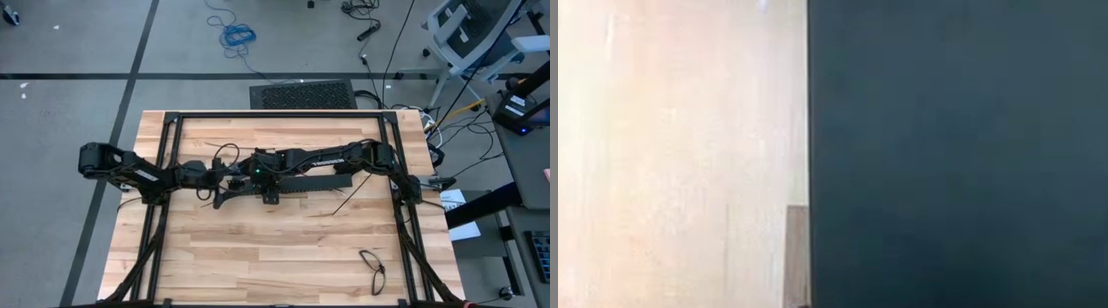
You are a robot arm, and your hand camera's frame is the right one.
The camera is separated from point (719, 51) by 15 centimetres.
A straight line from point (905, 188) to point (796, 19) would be 7 centimetres long.
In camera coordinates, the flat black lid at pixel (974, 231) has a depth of 9 centimetres.
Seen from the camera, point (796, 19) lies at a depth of 15 centimetres.
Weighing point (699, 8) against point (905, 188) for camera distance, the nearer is point (905, 188).
